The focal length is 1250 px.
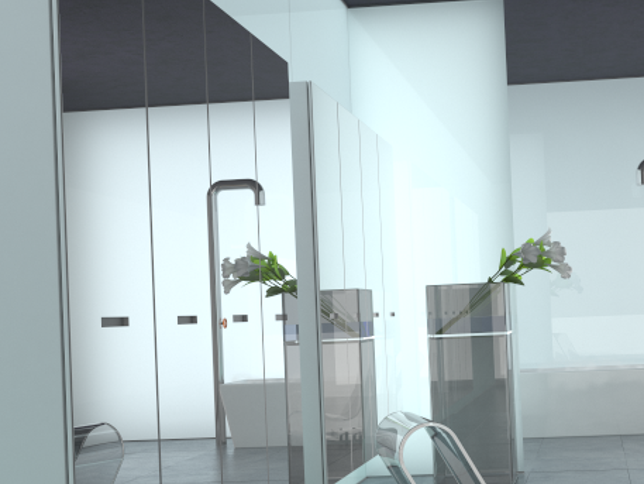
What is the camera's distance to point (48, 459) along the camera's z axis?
3.63m

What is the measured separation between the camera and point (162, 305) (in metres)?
4.40

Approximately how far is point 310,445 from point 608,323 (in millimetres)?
7279

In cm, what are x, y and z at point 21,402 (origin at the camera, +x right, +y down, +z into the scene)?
(-84, 46, 366)

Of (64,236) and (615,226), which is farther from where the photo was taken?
(615,226)

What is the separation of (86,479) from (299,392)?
2618mm

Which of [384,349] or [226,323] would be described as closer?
[226,323]

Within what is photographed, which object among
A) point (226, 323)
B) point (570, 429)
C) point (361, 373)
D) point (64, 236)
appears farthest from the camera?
point (570, 429)

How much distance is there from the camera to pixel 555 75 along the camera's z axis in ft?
43.6

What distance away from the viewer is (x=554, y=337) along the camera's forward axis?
13.5m

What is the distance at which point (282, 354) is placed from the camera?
5.96 m

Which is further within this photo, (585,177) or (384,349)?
(585,177)

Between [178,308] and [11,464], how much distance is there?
3.43ft

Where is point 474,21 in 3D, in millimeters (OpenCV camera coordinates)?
(1216, -1755, 9962)

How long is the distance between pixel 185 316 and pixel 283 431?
4.64ft

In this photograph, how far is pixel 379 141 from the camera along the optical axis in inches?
354

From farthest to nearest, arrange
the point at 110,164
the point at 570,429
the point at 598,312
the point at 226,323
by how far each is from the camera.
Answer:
the point at 598,312 → the point at 570,429 → the point at 226,323 → the point at 110,164

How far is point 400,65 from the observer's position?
10.1 m

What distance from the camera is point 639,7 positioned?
10372 mm

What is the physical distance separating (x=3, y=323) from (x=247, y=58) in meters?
2.29

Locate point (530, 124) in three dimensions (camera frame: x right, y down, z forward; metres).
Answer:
(2.29, -1.29, 13.64)

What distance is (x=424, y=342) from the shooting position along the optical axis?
991 centimetres

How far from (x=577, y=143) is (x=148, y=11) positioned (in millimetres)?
9701
